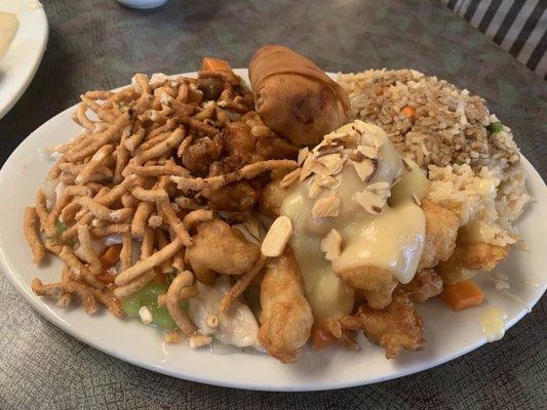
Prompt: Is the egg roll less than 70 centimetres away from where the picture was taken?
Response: yes

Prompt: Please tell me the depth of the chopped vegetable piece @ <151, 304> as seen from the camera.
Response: approx. 37.4 centimetres

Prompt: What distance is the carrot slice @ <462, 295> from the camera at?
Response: approx. 38.9 centimetres

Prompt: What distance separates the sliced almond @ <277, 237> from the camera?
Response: approx. 36.9 centimetres

